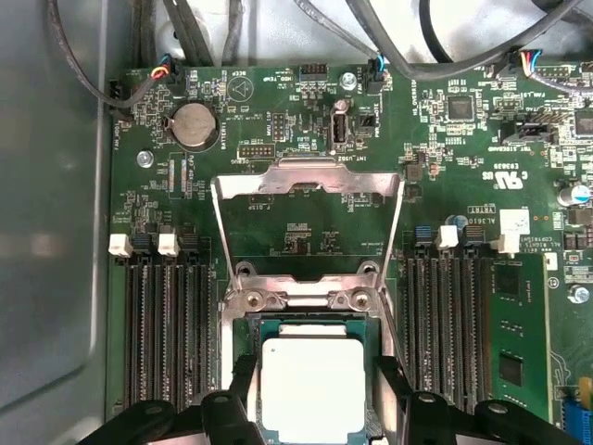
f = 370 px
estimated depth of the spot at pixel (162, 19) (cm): 19.0
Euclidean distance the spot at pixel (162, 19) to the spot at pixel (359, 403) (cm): 21.0
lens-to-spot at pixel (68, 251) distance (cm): 14.3
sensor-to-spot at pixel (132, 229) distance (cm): 16.8
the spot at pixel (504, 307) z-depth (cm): 14.7
